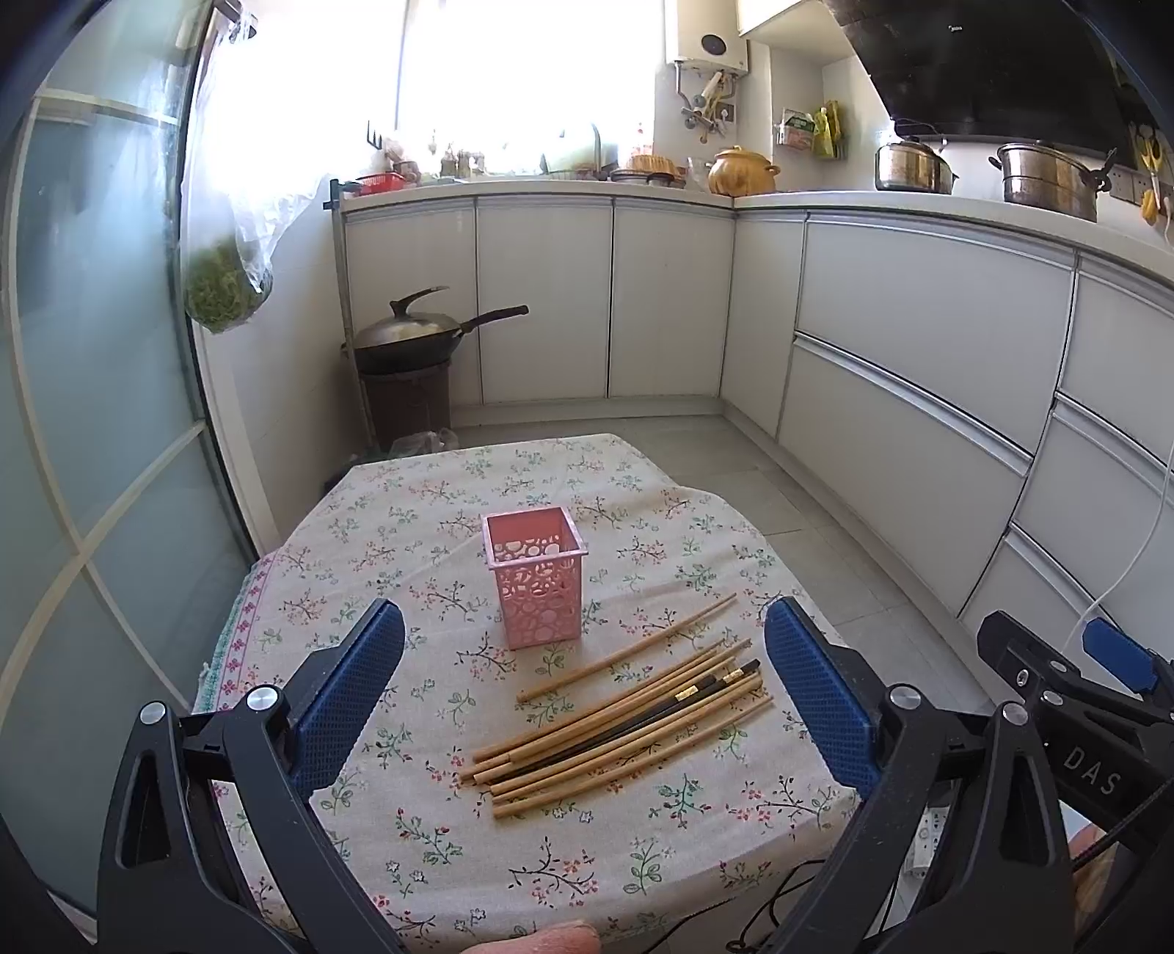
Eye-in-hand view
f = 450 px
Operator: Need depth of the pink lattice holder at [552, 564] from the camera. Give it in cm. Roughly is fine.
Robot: The pink lattice holder at [552, 564] sits about 34 cm away.
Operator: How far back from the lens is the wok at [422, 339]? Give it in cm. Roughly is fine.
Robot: 99 cm.
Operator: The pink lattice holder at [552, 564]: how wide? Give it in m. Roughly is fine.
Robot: Just about 0.07 m.
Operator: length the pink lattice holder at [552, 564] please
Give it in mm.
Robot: close to 120 mm
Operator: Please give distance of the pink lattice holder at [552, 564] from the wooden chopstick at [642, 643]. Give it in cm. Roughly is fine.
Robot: About 12 cm, straight-line.
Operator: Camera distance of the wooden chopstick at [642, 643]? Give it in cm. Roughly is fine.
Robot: Roughly 38 cm.
